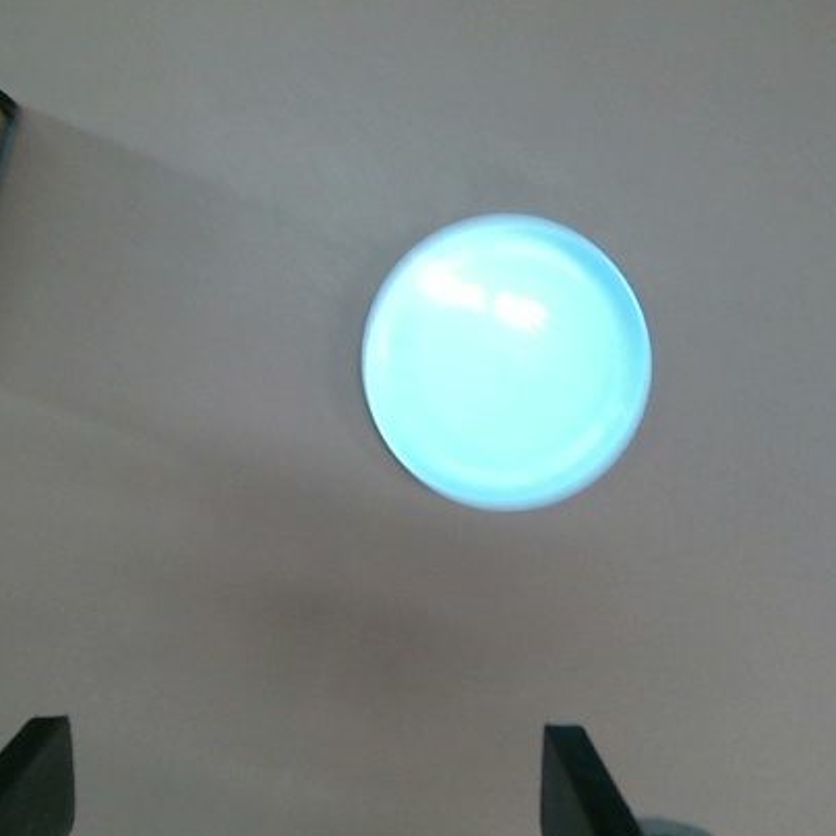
Operator: how far to the pale blue plate at [508, 350] from the fingertips
(in centimeters) Round it. Number only.
Robot: 40
